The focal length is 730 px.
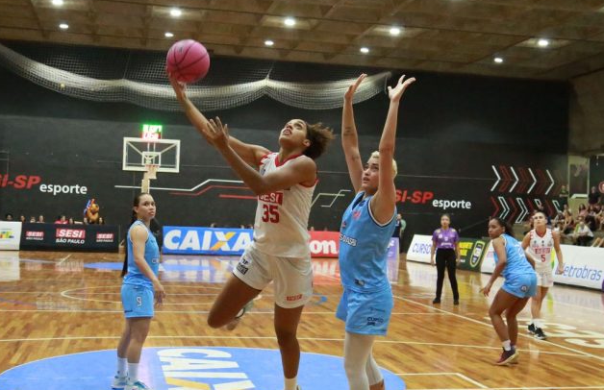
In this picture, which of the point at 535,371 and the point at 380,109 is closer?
the point at 535,371

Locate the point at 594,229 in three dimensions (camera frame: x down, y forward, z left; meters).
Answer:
(1.11, 23.41, -9.52)

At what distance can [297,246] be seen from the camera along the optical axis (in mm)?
4683

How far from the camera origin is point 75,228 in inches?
944

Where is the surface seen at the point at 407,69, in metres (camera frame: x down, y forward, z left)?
(-5.00, 29.04, -4.20)

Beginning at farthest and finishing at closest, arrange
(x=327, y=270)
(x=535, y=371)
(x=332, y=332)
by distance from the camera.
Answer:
1. (x=327, y=270)
2. (x=332, y=332)
3. (x=535, y=371)

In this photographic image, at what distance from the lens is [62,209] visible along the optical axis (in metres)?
26.9

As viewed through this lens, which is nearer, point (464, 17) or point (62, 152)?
point (464, 17)

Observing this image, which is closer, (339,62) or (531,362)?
(531,362)

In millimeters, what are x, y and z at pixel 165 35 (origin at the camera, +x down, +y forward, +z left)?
(-5387, 24835, 4574)

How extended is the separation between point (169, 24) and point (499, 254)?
17570mm

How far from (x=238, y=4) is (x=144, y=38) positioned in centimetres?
574

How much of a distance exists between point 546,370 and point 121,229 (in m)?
21.7

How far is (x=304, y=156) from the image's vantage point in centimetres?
451

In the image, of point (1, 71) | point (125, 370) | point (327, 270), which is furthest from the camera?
point (1, 71)

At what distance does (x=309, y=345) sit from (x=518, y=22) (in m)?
16.1

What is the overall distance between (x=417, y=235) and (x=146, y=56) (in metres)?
11.8

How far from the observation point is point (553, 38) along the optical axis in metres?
23.6

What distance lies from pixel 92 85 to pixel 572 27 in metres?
15.7

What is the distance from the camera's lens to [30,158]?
26935 millimetres

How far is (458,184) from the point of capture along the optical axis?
30.1 metres

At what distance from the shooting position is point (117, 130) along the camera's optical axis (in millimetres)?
27586

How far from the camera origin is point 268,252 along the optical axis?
4669 millimetres
